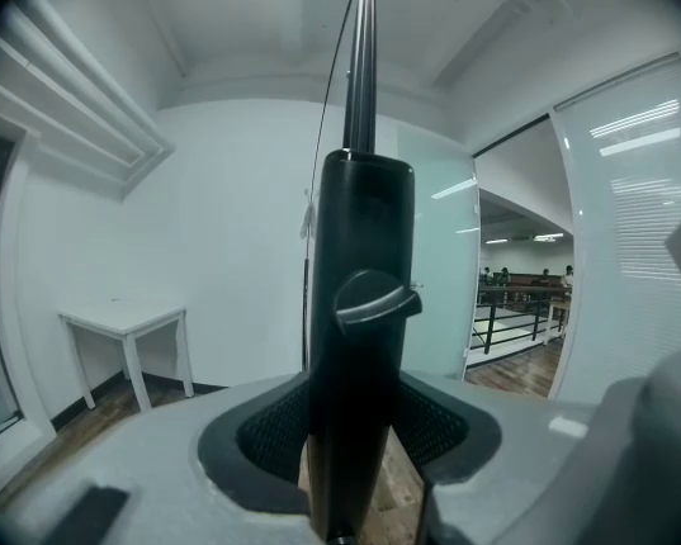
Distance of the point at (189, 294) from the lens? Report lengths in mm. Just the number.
1259
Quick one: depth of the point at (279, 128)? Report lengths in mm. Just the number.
1329
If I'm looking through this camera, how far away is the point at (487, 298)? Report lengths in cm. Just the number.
211.6
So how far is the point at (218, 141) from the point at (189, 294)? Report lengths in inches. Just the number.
48.9
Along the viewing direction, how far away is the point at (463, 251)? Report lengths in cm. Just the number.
154.8
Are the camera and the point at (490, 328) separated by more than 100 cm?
Yes.
